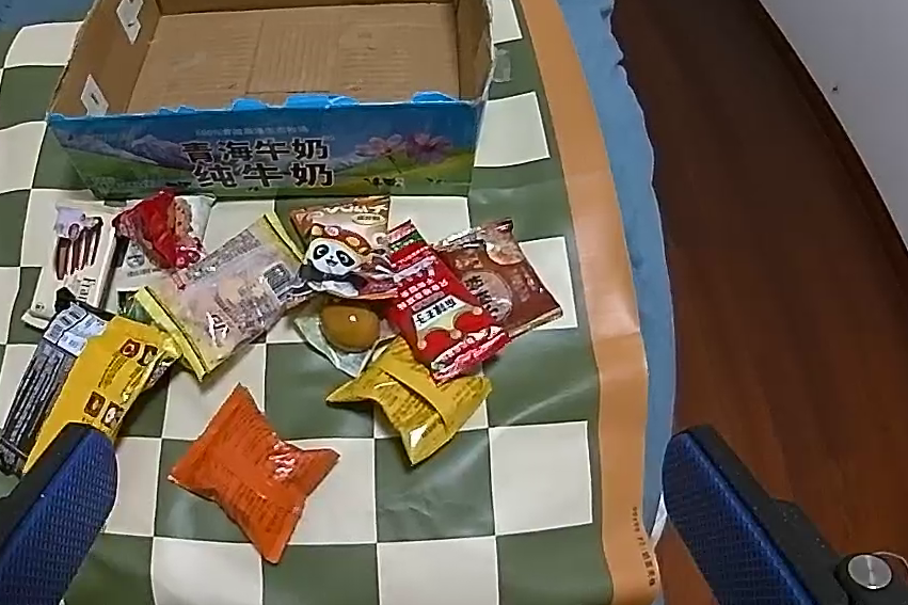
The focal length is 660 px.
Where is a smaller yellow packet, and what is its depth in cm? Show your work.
Location: (415, 408)
Edge pixels: (368, 359), (461, 430)
Size in the image = √((461 − 368)² + (430 − 359)²) = 117 px
Real size ≈ 8.1 cm
Depth = focal length × real size ÷ size in the image = 660 × 8.1 ÷ 117 = 45.7 cm
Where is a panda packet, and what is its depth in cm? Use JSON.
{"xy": [333, 257], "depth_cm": 47.7}
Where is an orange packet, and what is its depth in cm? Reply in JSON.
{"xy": [252, 467], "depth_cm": 41.8}
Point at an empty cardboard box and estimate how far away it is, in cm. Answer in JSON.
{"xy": [277, 48], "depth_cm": 63.3}
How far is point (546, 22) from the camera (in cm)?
63.2
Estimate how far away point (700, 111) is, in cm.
177.1
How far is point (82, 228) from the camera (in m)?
0.520
